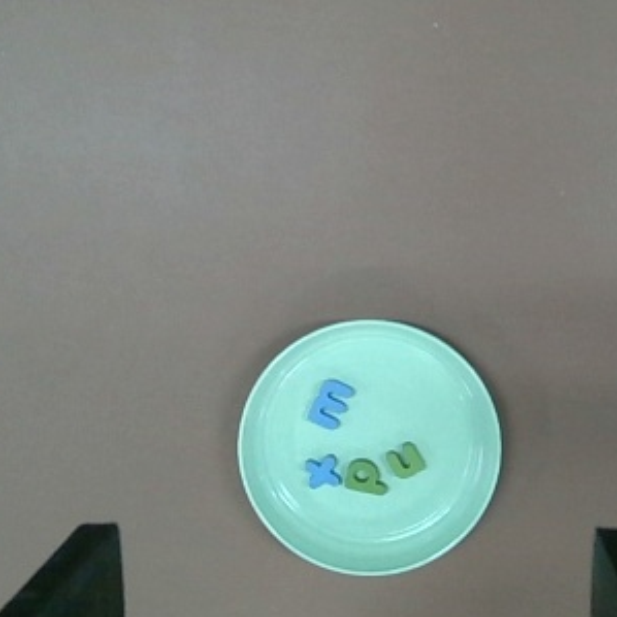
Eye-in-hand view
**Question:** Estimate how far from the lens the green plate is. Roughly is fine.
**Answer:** 25 inches

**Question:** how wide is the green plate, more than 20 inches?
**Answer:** No

